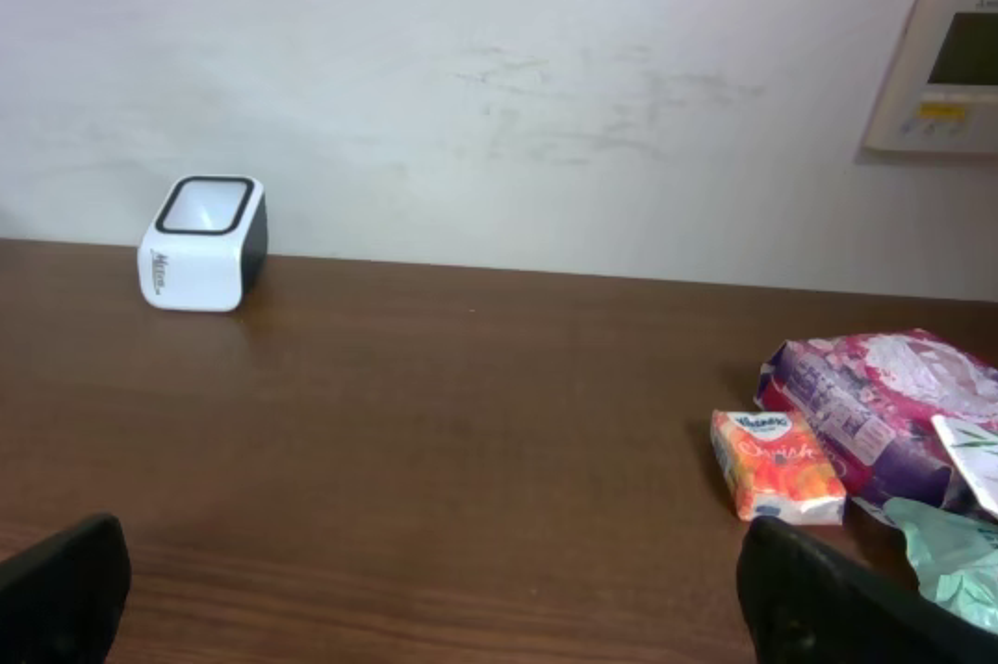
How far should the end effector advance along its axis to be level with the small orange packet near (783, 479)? 190 mm
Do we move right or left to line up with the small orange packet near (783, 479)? right
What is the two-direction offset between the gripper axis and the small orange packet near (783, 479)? right by 193 mm / down by 138 mm
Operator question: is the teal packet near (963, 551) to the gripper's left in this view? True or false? false
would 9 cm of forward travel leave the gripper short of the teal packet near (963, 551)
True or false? true
